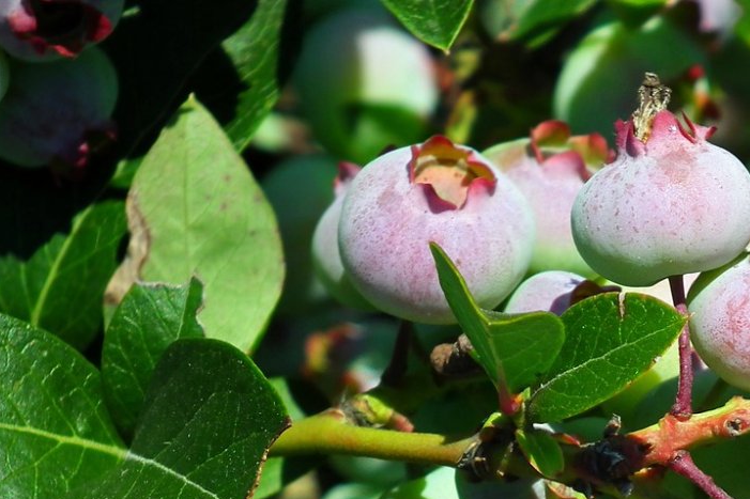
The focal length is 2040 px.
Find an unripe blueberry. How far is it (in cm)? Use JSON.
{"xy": [438, 217], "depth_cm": 13.6}
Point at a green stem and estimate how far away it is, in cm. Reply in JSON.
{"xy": [365, 442], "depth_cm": 13.6}
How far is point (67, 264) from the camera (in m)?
0.157
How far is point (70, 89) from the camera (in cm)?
15.2
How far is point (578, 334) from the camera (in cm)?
12.9
